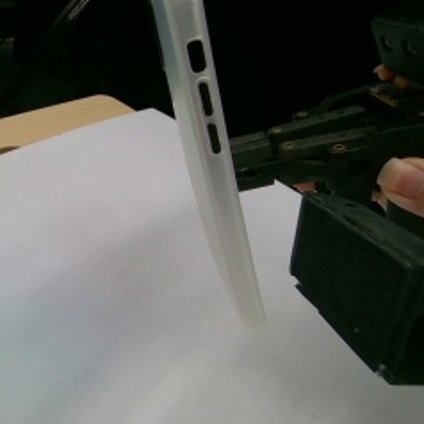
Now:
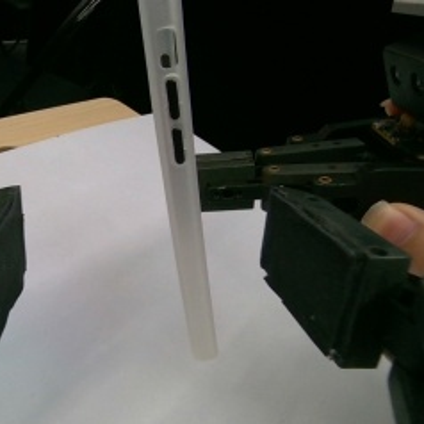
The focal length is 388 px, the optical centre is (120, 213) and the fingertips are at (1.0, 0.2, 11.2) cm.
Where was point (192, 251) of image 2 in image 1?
[236, 238]
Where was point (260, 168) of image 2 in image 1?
[276, 146]
